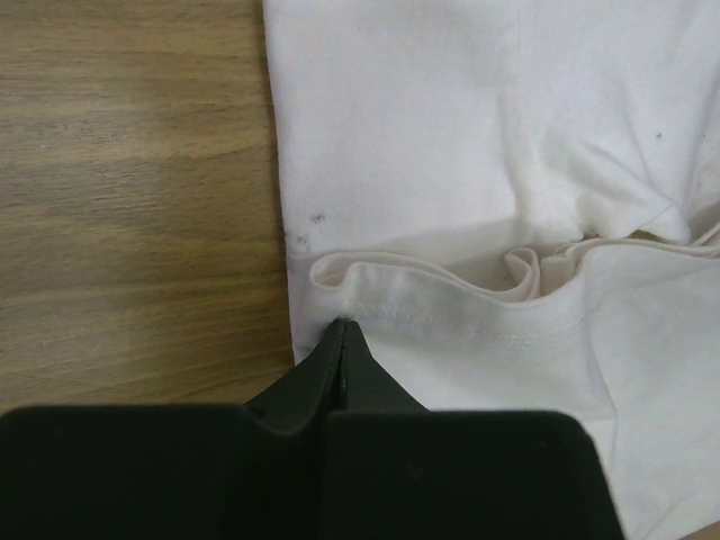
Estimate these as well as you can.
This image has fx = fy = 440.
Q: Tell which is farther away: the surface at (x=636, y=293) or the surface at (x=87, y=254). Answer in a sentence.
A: The surface at (x=636, y=293), it's more distant.
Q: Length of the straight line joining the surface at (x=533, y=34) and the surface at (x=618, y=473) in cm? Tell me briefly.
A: Looks like 21.4 cm.
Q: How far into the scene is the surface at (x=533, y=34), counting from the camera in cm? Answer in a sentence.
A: Its depth is about 13.3 cm.
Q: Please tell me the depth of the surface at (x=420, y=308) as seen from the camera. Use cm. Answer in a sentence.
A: The camera is 14.6 cm from the surface at (x=420, y=308).
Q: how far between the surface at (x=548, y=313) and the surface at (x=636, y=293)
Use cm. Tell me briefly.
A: About 6.8 cm.
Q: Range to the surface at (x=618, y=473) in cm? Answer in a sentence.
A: The depth is 22.5 cm.
